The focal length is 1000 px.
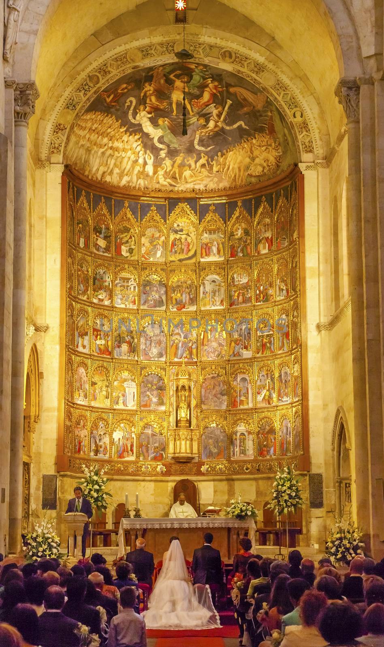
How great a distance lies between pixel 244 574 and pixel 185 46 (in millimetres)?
19413

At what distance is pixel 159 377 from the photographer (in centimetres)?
3253

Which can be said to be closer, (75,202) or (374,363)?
(374,363)

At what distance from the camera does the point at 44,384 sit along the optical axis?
95.5 ft

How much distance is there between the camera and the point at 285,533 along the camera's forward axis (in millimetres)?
28922

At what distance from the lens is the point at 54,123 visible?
29.7 metres

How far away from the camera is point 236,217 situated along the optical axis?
3284cm

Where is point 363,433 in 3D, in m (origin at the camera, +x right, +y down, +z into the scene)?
(3.87, 2.49, 22.66)

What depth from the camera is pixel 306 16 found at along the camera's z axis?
27.7m

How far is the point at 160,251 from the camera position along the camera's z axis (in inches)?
1309

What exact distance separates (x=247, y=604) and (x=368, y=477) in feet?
29.6

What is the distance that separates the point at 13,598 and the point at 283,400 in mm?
22671

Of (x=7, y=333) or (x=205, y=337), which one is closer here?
(x=7, y=333)

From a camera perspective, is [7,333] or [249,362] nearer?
[7,333]

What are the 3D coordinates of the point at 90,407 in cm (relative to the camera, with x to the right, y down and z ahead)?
(-313, 258, 3084)

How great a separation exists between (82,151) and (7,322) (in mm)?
10540

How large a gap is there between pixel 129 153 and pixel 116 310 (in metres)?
5.10

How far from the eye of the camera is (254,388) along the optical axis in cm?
3175

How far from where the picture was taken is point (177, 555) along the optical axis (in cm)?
1738

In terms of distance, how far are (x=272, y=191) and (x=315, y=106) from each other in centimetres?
322

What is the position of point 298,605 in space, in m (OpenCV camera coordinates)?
(0.94, 2.50, 8.85)
